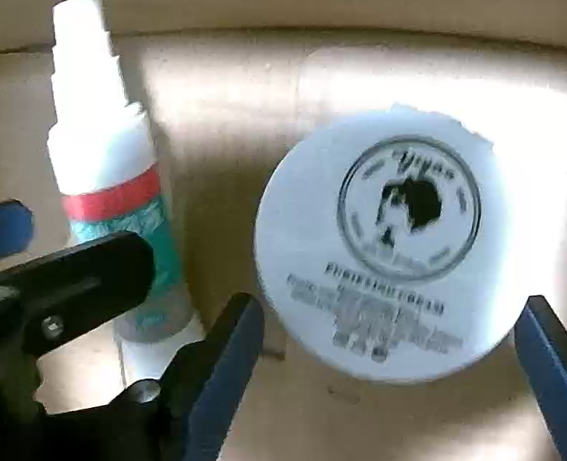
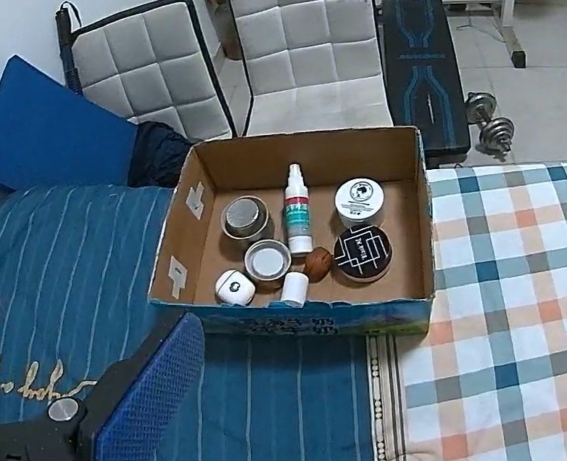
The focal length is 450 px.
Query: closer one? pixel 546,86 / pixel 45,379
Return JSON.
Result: {"estimate": "pixel 45,379"}
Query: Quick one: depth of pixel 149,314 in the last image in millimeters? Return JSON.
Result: {"estimate_mm": 629}
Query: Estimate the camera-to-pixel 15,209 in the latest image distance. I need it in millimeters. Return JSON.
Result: {"estimate_mm": 766}
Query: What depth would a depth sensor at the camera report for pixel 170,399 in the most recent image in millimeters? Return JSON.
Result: {"estimate_mm": 101}
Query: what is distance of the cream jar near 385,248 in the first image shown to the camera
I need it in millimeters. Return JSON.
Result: {"estimate_mm": 82}
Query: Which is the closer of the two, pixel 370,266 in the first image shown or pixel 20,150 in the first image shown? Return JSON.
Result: {"estimate": "pixel 370,266 in the first image shown"}
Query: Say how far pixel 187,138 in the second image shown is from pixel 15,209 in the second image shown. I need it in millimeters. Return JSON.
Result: {"estimate_mm": 580}
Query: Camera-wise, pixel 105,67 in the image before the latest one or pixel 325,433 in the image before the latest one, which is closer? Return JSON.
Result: {"estimate": "pixel 105,67 in the image before the latest one"}
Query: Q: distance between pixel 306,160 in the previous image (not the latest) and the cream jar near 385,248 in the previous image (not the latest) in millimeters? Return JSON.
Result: {"estimate_mm": 23}
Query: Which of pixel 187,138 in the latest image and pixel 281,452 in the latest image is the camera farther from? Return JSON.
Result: {"estimate": "pixel 187,138 in the latest image"}
